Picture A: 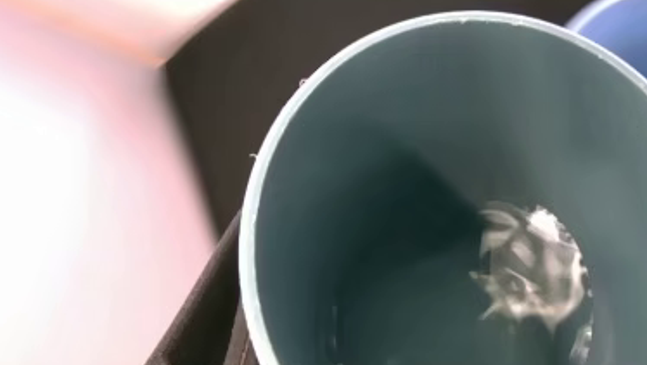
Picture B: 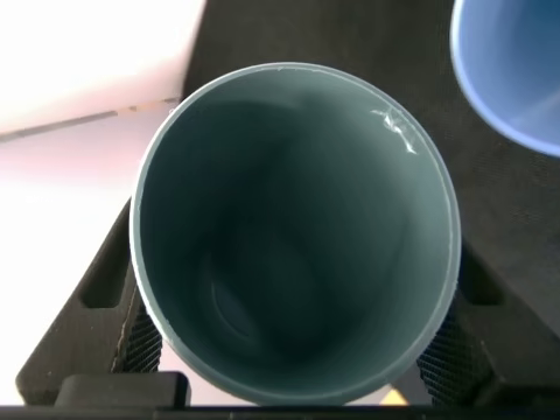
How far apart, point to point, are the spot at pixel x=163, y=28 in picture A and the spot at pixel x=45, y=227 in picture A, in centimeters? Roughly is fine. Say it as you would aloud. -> Twenty-one centimetres
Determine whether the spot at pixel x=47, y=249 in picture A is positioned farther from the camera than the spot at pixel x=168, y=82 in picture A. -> No
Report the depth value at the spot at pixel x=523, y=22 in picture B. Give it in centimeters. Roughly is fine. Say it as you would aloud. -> Sixteen centimetres
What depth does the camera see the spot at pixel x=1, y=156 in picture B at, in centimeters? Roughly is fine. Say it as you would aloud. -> Thirty-five centimetres
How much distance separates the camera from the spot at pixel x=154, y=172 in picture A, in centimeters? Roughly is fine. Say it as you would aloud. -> Forty-four centimetres
